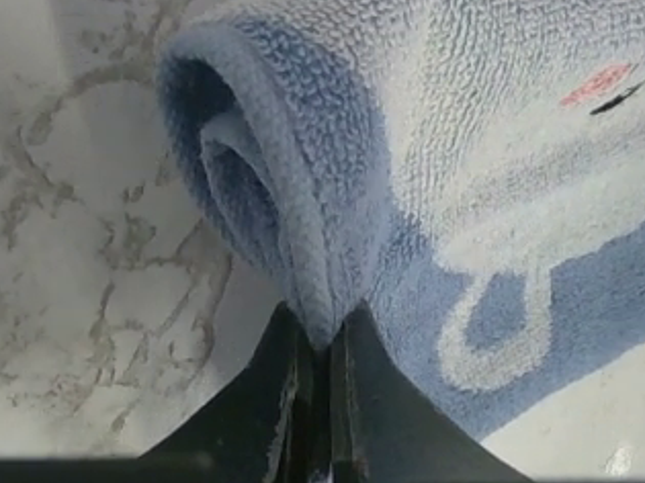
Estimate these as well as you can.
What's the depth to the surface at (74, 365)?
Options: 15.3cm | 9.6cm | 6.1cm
15.3cm
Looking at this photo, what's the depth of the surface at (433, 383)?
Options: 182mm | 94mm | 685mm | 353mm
182mm
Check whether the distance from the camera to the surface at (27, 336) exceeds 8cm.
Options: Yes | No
Yes
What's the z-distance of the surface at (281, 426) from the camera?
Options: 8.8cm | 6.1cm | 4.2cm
8.8cm
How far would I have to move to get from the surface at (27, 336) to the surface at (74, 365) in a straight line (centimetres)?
1.2cm
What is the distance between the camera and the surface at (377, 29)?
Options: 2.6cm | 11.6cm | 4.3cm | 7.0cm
11.6cm
